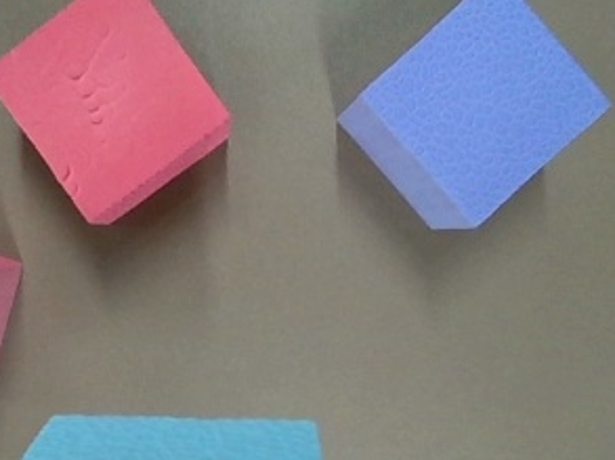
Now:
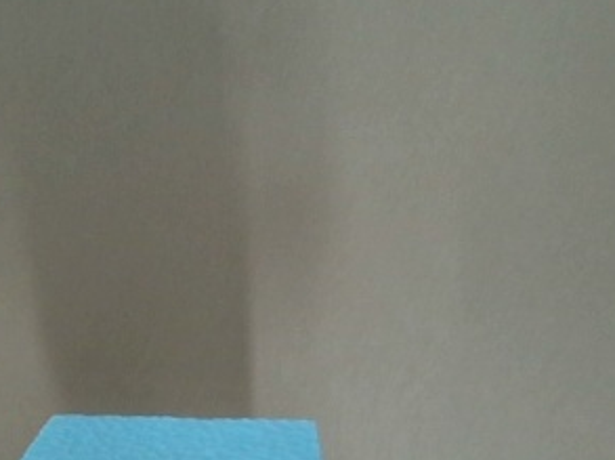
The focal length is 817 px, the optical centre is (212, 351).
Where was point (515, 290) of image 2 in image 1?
out of view
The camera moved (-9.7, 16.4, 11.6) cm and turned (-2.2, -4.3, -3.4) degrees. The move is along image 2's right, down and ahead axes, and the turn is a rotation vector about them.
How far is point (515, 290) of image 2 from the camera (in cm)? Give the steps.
In image 1: out of view, so can't triangulate
Depth ≈ 25.7 cm
